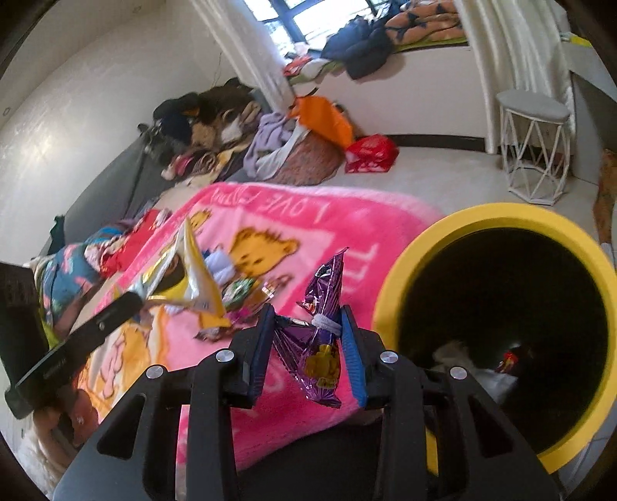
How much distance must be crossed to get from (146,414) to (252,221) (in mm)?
412

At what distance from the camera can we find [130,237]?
1051 millimetres

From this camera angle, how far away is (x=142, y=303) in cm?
14.8

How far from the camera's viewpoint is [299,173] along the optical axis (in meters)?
1.432

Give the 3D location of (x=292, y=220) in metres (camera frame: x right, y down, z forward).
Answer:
(-0.024, -0.055, 0.392)

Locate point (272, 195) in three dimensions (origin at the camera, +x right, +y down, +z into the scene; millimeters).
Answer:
(-70, -119, 474)

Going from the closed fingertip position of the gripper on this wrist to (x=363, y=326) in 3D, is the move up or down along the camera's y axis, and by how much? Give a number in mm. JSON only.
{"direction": "down", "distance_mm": 35}

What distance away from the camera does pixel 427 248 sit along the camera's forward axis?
21.3 centimetres

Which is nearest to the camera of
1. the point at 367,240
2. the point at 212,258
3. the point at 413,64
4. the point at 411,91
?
the point at 367,240

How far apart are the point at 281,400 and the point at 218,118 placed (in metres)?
1.806

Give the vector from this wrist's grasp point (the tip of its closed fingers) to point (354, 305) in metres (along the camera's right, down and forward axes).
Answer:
(0.048, 0.018, 0.109)

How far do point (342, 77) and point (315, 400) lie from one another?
170.2 cm

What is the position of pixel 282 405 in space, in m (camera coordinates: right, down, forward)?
(-0.023, 0.146, 0.191)

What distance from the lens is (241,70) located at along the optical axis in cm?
141.0

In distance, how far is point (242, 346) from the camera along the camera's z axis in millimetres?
85

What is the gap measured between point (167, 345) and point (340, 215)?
1.117 feet

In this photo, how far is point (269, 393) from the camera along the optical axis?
0.204 metres

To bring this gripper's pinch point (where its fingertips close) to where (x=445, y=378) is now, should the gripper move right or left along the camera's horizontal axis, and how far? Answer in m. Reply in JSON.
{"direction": "right", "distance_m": 0.048}

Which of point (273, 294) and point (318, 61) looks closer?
point (273, 294)

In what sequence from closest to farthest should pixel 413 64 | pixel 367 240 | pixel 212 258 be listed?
pixel 367 240 < pixel 212 258 < pixel 413 64

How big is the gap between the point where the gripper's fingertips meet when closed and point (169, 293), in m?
0.107

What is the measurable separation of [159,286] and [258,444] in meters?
0.168

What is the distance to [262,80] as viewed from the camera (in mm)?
1424

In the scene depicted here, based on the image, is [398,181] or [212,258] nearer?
[212,258]

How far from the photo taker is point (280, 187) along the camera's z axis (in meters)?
0.503

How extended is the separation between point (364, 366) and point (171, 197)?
66.40 inches

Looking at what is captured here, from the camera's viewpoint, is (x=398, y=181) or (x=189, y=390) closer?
(x=189, y=390)
